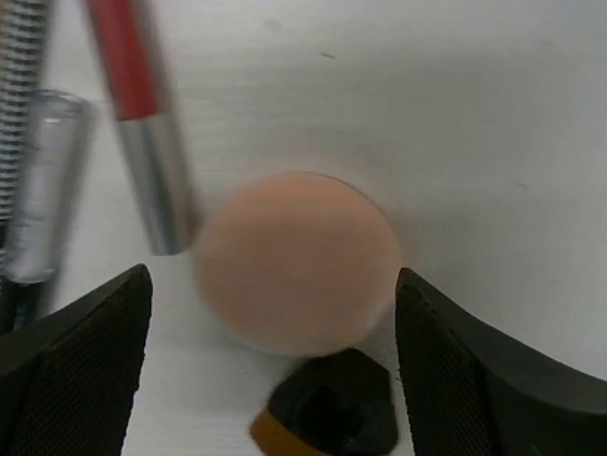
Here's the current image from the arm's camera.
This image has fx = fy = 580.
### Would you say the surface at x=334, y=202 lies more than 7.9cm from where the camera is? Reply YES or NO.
YES.

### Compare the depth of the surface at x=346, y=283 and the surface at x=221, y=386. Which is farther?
The surface at x=221, y=386.

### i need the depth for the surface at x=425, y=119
14.9cm.

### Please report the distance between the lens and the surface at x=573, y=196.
15.5cm.

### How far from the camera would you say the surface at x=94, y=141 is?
15.8cm.

